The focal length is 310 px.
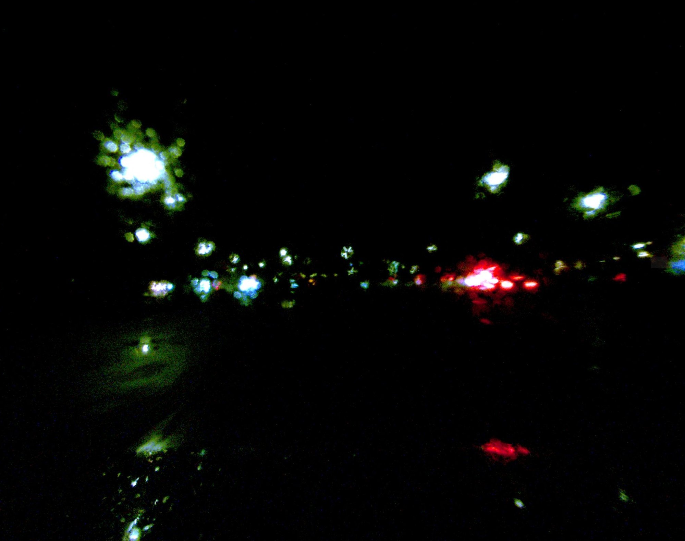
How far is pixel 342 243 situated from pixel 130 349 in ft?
182

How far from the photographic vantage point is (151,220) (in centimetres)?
2801

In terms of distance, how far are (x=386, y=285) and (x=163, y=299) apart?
2280 centimetres

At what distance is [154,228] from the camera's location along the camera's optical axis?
23.2 m

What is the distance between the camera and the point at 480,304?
9.81 metres

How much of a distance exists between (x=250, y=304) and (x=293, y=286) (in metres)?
17.0

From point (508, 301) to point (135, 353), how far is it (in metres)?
10.3

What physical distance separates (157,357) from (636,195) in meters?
19.2

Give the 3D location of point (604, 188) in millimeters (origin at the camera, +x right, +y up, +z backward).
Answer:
(11881, 3684, -14900)

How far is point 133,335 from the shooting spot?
9.21 m

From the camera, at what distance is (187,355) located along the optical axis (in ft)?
22.1

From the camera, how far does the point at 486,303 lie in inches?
387

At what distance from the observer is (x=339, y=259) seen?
63.2 metres

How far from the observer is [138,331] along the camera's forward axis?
32.9 ft

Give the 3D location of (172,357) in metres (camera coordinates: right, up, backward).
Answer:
(-3.74, -1.90, -6.60)

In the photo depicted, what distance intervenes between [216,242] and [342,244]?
43745 mm

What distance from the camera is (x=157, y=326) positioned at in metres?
11.0

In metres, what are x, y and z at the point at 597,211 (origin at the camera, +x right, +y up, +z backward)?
(11.69, 2.71, -15.01)
